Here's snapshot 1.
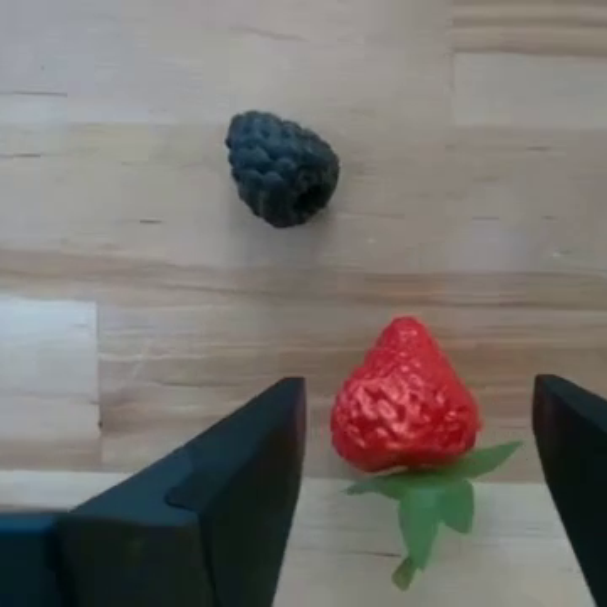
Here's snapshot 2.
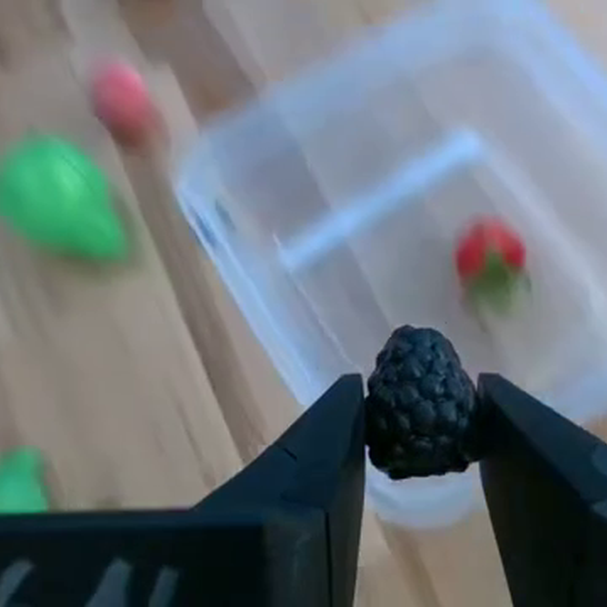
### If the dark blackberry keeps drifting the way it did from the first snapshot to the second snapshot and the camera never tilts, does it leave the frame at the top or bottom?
bottom

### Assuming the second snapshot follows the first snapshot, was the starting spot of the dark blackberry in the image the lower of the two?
no

